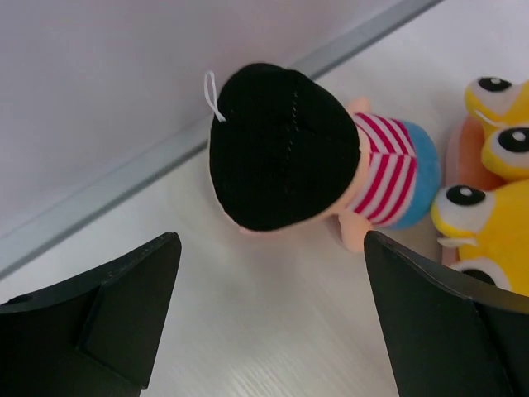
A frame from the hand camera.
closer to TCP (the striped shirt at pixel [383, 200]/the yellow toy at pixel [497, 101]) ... the striped shirt
